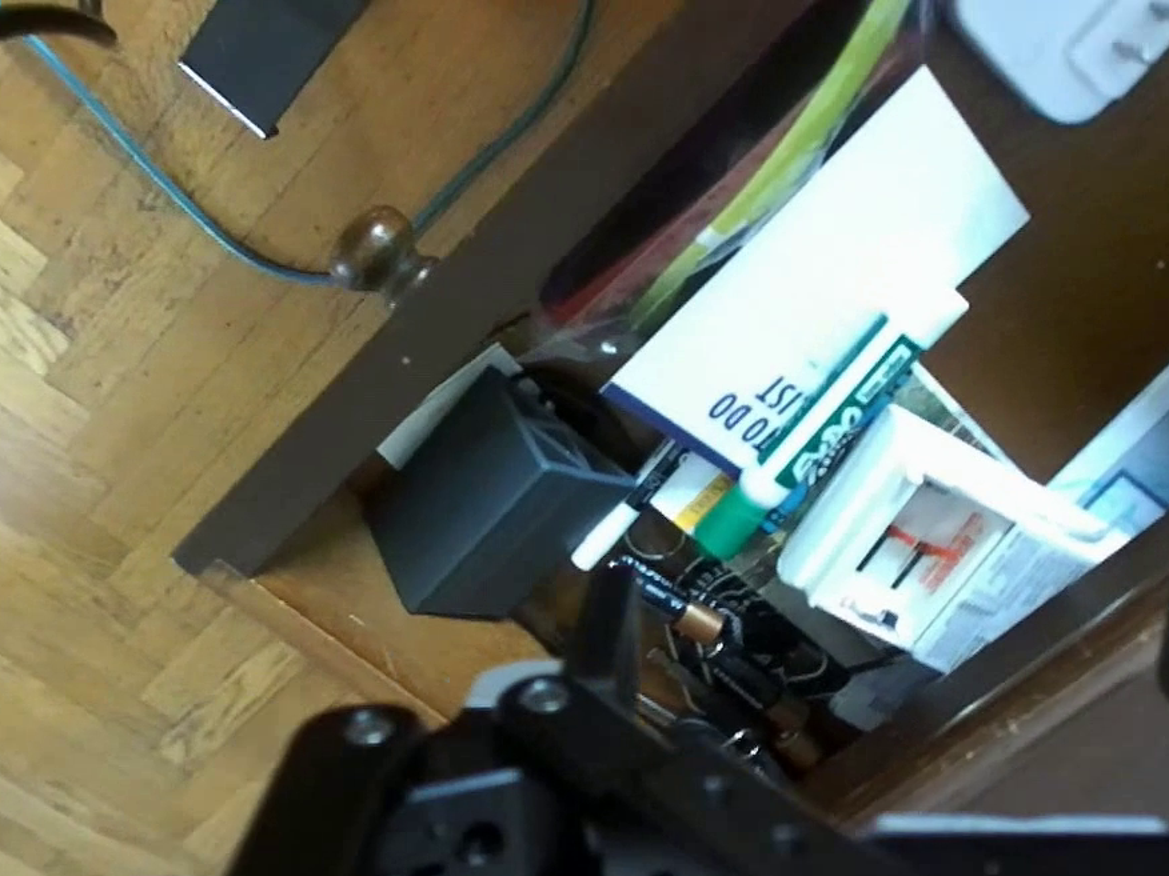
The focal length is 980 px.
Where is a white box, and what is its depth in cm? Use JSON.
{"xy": [937, 534], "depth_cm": 32.2}
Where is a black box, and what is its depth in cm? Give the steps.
Pixel: (486, 499)
Edges: (404, 607), (564, 424)
Apparent size = √((564 - 404)² + (607 - 424)²) = 243 px
Physical size ≈ 8.2 cm
Distance = focal length × physical size / apparent size = 980 × 8.2 / 243 = 33.1 cm
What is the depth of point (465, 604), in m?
0.336
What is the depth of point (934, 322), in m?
0.312
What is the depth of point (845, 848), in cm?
8.3
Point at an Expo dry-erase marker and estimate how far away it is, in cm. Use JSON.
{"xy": [834, 426], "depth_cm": 31.8}
